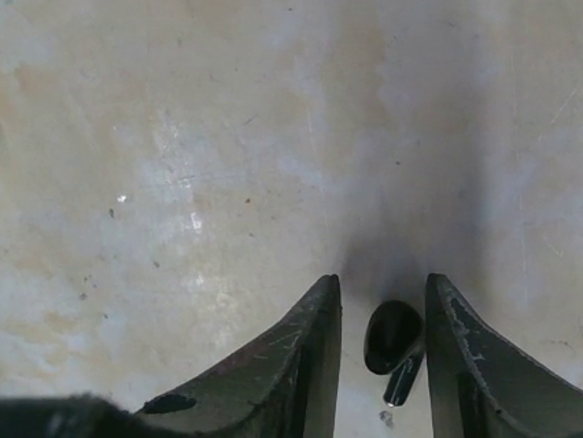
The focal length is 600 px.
| the spot at pixel (141, 382) range from camera (inches) | 7.3 |
| viewer distance to the spot at pixel (489, 312) (inches) | 5.7 |
| true distance the spot at pixel (475, 22) to the spot at pixel (141, 382) (inches) | 5.4 |
